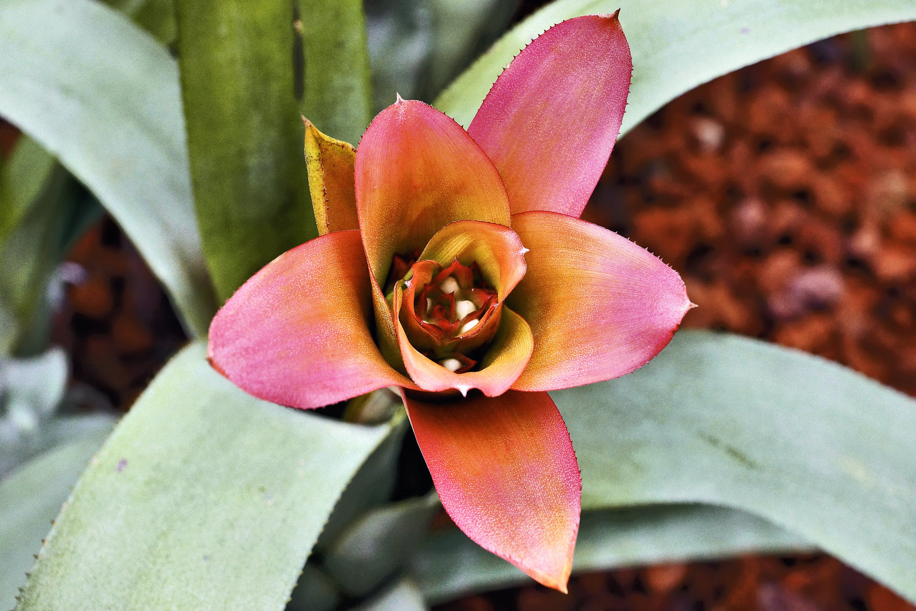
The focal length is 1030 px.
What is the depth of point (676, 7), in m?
0.43
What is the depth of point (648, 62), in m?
0.43
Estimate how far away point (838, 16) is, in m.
0.42
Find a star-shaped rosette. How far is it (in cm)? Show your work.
Position in the image: (470, 290)
Endpoints: (442, 505), (552, 28)
Span in pixels = √((552 − 442)² + (505 − 28)²) = 490 px
Physical span ≈ 16.1 cm
Depth = focal length × physical span / span in pixels = 1030 × 16.1 / 490 = 33.8 cm
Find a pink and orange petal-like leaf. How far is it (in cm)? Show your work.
Position in the image: (304, 328)
Endpoints: (236, 385), (366, 275)
Span in pixels = √((366 − 236)² + (385 − 275)²) = 170 px
Physical span ≈ 5.2 cm
Depth = focal length × physical span / span in pixels = 1030 × 5.2 / 170 = 31.5 cm
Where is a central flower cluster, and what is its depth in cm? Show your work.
Position in the image: (447, 311)
Endpoints: (401, 256), (479, 359)
Span in pixels = √((479 − 401)² + (359 − 256)²) = 129 px
Physical span ≈ 4.4 cm
Depth = focal length × physical span / span in pixels = 1030 × 4.4 / 129 = 35.1 cm
